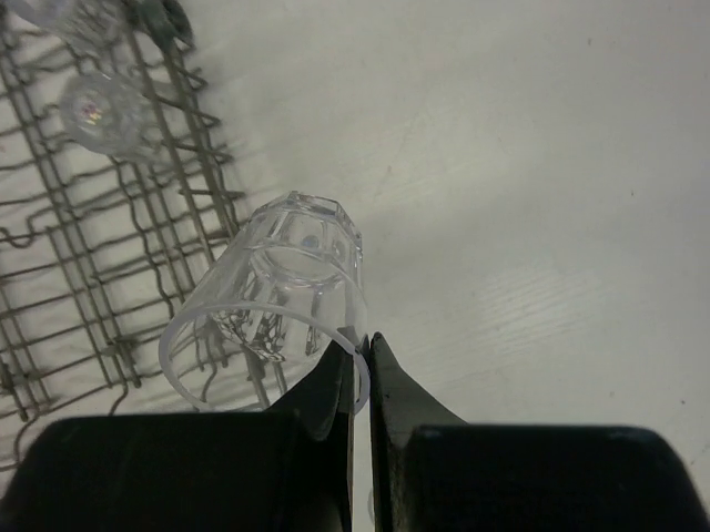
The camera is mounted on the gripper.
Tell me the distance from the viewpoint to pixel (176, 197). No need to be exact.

35 cm

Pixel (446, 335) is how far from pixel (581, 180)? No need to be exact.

15 cm

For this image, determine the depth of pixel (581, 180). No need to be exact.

30 cm

